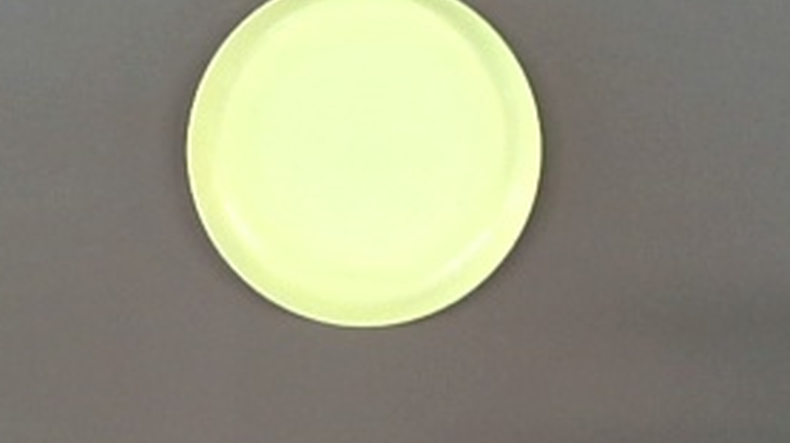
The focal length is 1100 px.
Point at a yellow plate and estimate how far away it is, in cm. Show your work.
Location: (362, 120)
Opposite edges: (188, 150), (538, 150)
Apparent size = 538 − 188 = 350 px
Actual size ≈ 18.4 cm
Distance from the camera = focal length × actual size / apparent size = 1100 × 18.4 / 350 = 57.8 cm
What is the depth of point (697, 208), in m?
0.587
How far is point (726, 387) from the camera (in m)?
0.610
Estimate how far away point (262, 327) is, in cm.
61.7
